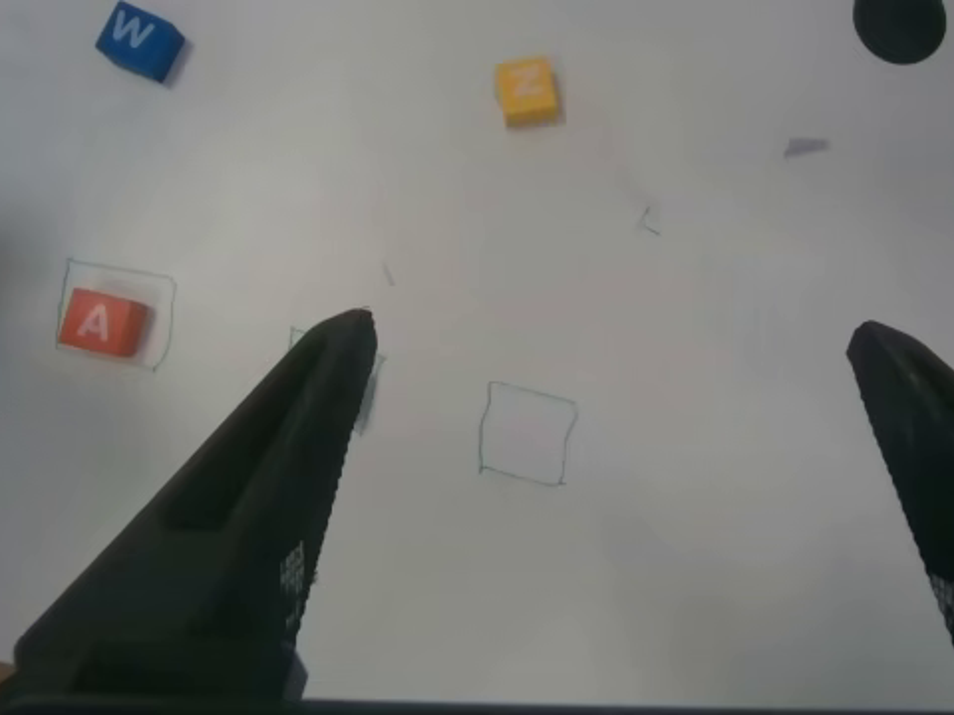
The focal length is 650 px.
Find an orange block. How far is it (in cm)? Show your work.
Pixel: (104, 318)
Opposite edges: (96, 350), (110, 296)
Apparent span = √((110 − 96)² + (350 − 296)²) = 56 px
Physical span ≈ 2.8 cm
Depth = focal length × physical span ÷ apparent span = 650 × 2.8 ÷ 56 = 32.5 cm
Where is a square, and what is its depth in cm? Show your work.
Pixel: (529, 418)
Opposite edges: (482, 425), (568, 444)
Apparent span = √((568 − 482)² + (444 − 425)²) = 88 px
Physical span ≈ 4.8 cm
Depth = focal length × physical span ÷ apparent span = 650 × 4.8 ÷ 88 = 35.5 cm
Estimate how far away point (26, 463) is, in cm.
33.1
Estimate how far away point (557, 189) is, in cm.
36.5
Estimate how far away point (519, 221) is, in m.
0.362
